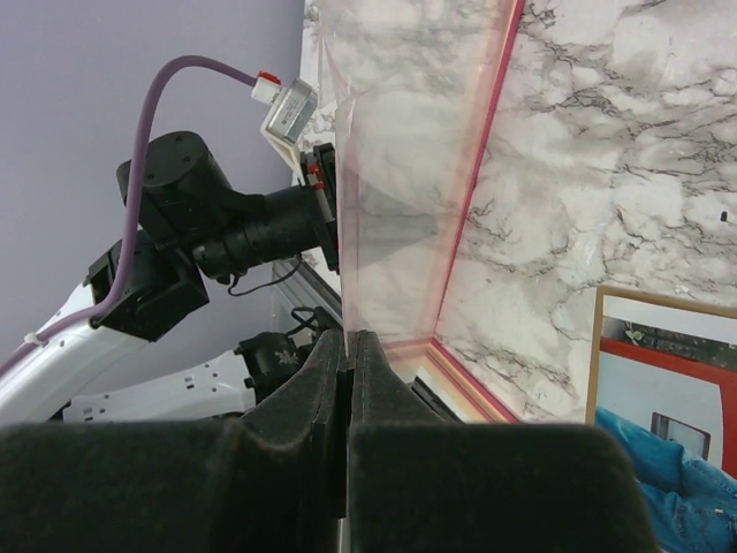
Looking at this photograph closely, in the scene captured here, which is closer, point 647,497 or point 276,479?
point 276,479

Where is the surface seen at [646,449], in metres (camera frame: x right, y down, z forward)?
(0.178, 0.110, 0.289)

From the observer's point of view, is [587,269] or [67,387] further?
[67,387]

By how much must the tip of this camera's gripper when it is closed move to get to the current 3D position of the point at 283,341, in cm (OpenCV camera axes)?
(-10.6, 6.0, 43.0)

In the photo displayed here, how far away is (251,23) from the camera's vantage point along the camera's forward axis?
2.118 feet

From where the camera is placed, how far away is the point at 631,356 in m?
0.29

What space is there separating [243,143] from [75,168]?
23.6 centimetres

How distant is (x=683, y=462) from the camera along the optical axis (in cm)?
27.0

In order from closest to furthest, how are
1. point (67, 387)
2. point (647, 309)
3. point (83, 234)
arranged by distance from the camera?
point (647, 309) → point (67, 387) → point (83, 234)

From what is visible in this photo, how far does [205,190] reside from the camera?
0.33 metres

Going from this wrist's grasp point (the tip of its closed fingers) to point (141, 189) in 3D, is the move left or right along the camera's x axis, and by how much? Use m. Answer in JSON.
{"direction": "left", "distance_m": 0.155}

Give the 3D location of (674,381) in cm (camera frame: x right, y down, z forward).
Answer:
(18.2, 6.2, 26.9)

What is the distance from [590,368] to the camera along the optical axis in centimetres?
32.3

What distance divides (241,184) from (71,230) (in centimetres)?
25.4

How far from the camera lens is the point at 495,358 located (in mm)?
401

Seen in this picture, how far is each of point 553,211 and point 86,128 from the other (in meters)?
0.60

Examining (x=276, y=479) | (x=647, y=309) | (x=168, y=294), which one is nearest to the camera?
(x=276, y=479)

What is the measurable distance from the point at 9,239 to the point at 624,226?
0.73 m

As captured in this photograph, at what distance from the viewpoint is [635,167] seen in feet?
0.91

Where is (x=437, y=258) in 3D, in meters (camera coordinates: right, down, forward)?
(0.064, -0.020, 0.440)

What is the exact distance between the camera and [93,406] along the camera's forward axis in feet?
1.58

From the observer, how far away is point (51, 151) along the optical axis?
593 mm

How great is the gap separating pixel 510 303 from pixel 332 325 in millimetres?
334

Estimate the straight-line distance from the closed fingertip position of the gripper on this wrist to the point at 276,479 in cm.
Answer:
10.2

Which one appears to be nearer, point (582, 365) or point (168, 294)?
point (582, 365)

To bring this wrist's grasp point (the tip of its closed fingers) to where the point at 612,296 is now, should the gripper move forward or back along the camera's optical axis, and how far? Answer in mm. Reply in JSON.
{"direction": "forward", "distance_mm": 144}

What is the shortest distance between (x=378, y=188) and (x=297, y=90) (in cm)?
11.3
